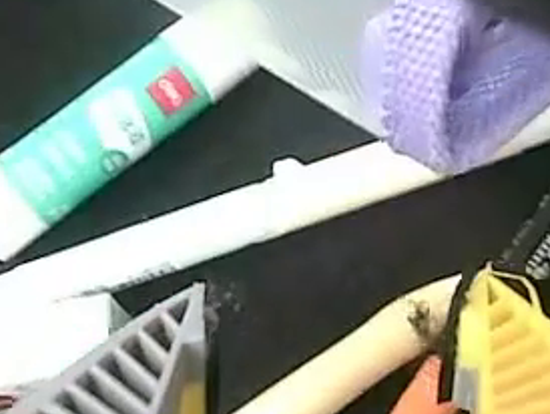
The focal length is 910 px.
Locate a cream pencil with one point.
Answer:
(314,388)

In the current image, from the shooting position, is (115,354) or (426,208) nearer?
(115,354)

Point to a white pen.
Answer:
(273,212)

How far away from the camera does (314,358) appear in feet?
0.676

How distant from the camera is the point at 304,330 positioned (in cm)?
21.0

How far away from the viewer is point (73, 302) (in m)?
0.214

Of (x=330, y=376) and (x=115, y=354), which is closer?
(x=115, y=354)

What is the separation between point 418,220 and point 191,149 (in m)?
0.064

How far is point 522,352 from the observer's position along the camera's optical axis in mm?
111

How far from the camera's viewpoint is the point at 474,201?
0.213 meters

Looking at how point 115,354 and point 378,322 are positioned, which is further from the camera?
point 378,322

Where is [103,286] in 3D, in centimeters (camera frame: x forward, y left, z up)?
(22.0, 4.1, -1.9)

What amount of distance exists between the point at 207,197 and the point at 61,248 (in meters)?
0.040

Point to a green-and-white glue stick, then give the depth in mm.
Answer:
[101, 125], 231 mm

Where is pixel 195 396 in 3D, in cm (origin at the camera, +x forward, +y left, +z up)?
(12.0, 1.0, -2.4)

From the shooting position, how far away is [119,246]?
0.221 meters

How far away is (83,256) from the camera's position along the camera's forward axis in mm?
222

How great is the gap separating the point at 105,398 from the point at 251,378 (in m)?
0.102

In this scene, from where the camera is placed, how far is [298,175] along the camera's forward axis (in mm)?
216

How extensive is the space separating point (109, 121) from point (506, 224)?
0.101 metres
